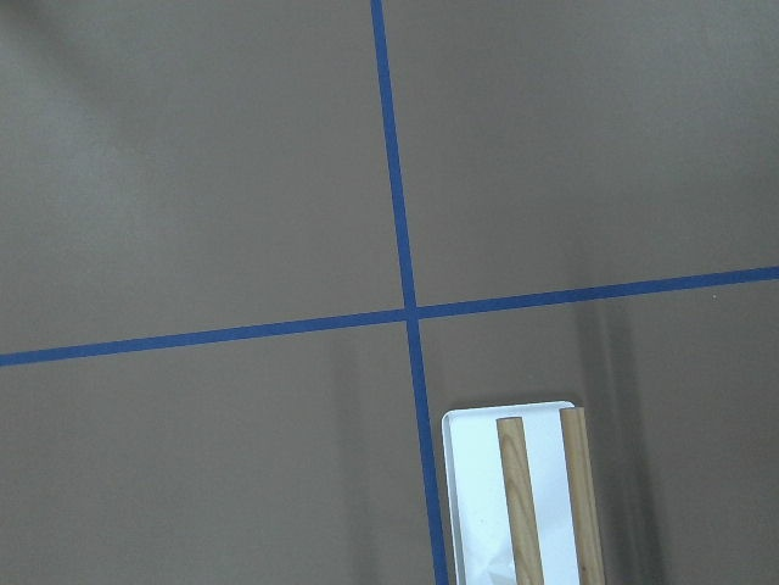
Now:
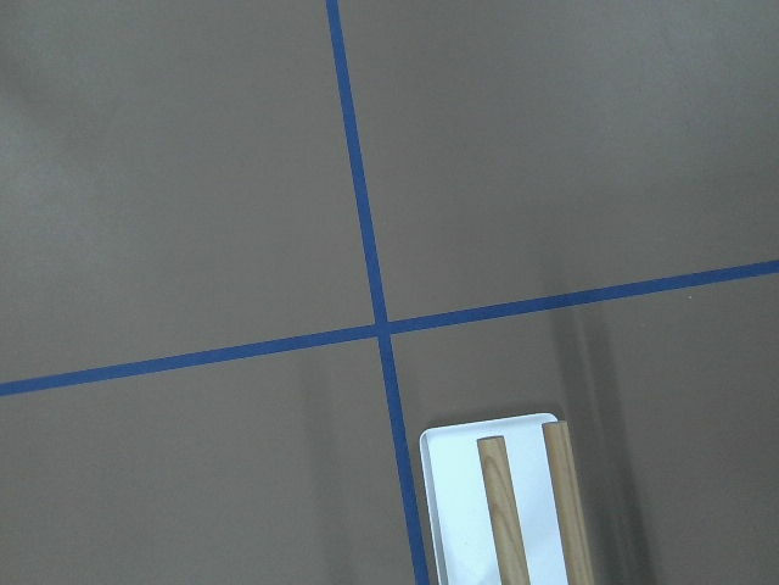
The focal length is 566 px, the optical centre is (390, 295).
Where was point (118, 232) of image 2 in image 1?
[166, 211]
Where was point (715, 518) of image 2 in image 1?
[727, 511]
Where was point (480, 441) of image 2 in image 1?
[499, 421]
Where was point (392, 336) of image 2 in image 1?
[420, 321]
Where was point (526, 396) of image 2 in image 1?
[547, 384]
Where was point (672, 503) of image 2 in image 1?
[685, 495]
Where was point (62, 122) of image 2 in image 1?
[118, 106]
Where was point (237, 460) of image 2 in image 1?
[270, 430]
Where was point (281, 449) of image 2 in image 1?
[311, 422]
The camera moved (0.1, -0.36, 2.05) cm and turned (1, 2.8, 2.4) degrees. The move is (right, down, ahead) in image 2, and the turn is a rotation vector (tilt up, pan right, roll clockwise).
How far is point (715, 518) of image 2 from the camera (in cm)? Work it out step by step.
In image 1: (727, 511)
Lens distortion: small
Without the rotation = (727, 511) rotated by (-1, -2.8, -2.4) degrees = (701, 503)
Disparity in y = 503 - 518 = -15 px
Pixels from centre = 503 - 295 = 208 px
Depth = (focal length * move down - pixels from centre * move ahead) / disparity = (566 * (-0.36) - 208 * 2.05) / (-15) = (-203.76 - 426.4) / (-15) = -630.16 / (-15) = 42.0 cm
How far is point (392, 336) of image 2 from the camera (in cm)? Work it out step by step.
In image 1: (420, 321)
Lens distortion: small
Without the rotation = (420, 321) rotated by (-1, -2.8, -2.4) degrees = (394, 330)
Disparity in y = 330 - 336 = -6 px, too small to triangulate
Depth by eye ~ 44.6 cm
